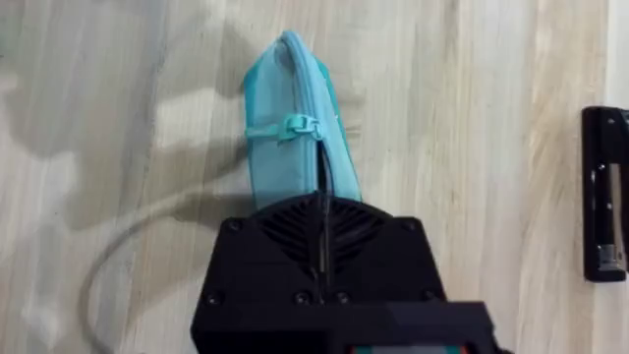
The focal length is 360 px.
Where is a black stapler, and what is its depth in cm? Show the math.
Location: (604, 192)
Edge pixels: (605, 106), (605, 281)
Span in pixels = 281 - 106 = 175 px
Physical span ≈ 18.1 cm
Depth = focal length · physical span / span in pixels = 360 · 18.1 / 175 = 37.2 cm
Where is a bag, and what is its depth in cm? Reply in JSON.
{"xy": [287, 157], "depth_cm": 25.1}
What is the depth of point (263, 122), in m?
0.283
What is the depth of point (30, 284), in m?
0.284
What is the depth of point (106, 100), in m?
0.302
